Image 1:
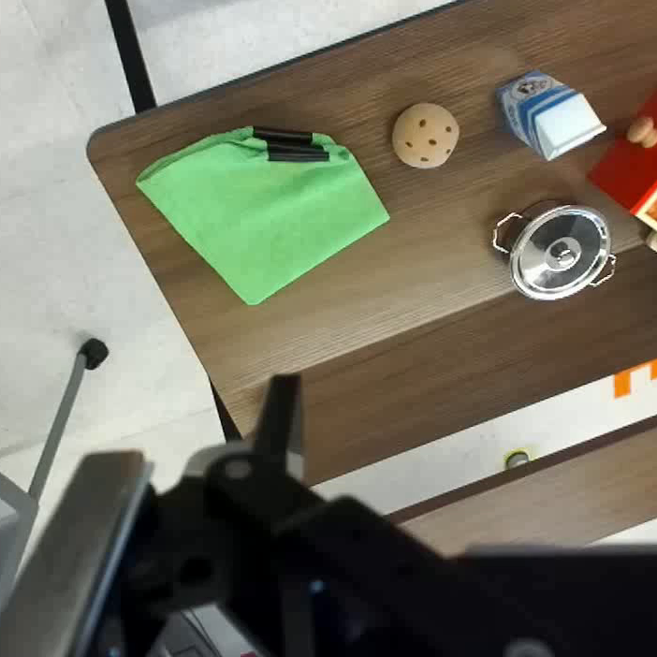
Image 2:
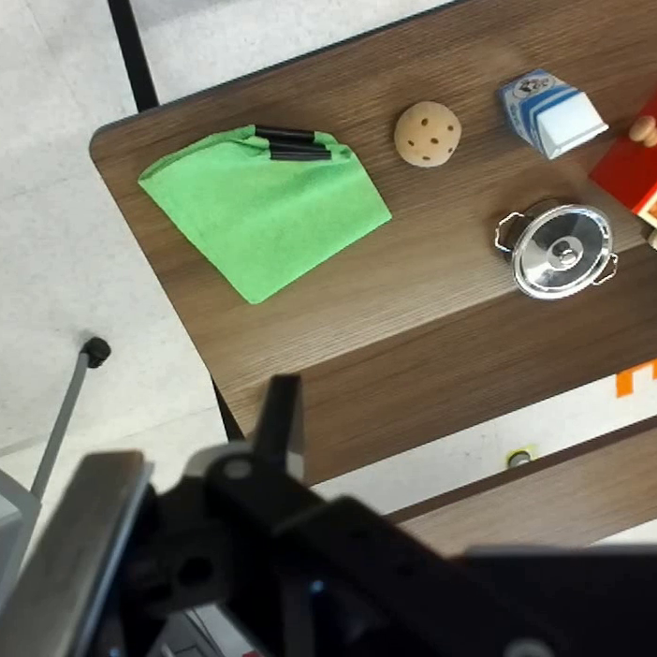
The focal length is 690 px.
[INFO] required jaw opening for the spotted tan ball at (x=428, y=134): 5.0 centimetres
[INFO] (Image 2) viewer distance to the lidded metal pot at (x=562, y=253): 62.5 centimetres
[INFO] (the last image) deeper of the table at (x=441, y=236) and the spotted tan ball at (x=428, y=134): the table
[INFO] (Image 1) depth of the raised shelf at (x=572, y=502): 83.3 centimetres
